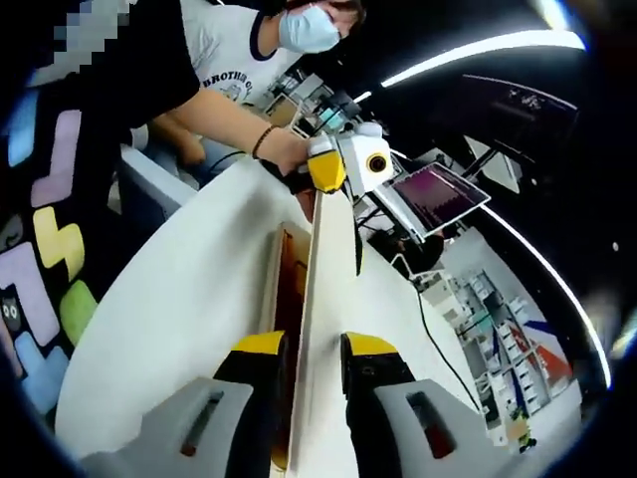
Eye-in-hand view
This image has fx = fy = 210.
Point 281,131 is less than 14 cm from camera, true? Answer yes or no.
No.
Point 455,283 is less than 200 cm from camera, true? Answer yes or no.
No.
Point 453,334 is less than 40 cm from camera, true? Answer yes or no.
No.
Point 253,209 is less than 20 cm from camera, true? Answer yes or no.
No.
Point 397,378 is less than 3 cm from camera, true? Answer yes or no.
No.
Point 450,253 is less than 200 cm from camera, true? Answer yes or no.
No.
